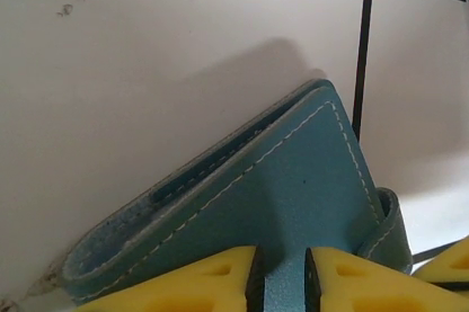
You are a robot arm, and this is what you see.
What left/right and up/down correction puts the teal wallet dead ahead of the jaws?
right 0.000 m and up 0.013 m
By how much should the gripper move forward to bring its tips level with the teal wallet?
0.011 m
